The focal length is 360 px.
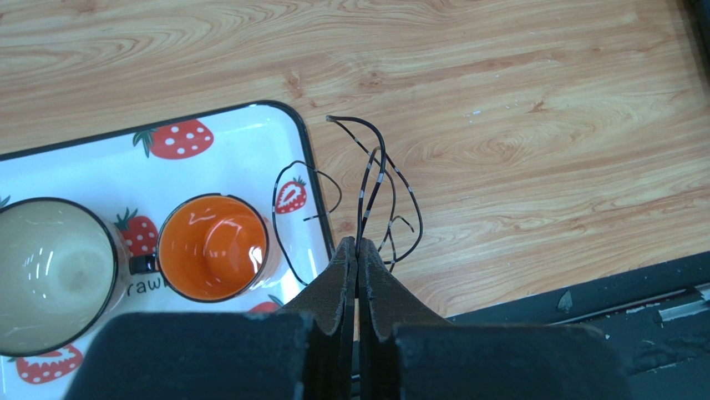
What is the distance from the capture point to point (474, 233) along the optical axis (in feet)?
1.280

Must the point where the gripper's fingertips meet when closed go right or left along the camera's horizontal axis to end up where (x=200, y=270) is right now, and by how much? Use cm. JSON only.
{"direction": "left", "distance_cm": 15.1}

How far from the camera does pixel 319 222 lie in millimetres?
375

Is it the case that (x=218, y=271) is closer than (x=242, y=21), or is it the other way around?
(x=218, y=271)

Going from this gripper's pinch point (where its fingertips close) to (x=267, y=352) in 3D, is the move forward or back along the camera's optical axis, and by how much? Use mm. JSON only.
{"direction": "back", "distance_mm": 119}

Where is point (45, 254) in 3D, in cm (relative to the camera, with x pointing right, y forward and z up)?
(-29.8, 33.7, -4.8)

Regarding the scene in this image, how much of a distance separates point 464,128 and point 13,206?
43.4cm

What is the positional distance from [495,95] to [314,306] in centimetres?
40.6

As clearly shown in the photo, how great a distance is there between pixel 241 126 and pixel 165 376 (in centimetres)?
39.0

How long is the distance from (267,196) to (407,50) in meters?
0.235

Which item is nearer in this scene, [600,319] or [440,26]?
[600,319]

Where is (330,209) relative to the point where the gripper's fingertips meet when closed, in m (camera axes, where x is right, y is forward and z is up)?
(-0.031, 0.237, 0.013)

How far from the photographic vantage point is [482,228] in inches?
15.42

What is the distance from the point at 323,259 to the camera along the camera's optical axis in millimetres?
371

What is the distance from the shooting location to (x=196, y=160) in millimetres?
383

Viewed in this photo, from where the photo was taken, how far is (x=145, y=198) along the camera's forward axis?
0.375 m

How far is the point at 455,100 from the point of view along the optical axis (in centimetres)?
41.4

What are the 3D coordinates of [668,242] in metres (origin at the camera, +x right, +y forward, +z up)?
(0.346, 0.400, -0.044)

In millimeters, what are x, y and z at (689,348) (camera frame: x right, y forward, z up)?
(349, 378, -153)

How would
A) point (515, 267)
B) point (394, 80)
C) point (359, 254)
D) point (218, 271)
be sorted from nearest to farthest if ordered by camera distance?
point (359, 254) < point (218, 271) < point (515, 267) < point (394, 80)

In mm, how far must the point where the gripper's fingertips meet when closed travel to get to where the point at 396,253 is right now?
239

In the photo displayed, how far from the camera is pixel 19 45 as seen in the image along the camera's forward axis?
0.397 m

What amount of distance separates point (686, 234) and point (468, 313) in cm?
26.9

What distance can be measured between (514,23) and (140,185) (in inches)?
18.46

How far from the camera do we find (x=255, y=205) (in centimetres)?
37.9

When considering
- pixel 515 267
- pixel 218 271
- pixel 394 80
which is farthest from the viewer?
pixel 394 80

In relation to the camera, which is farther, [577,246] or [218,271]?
[577,246]
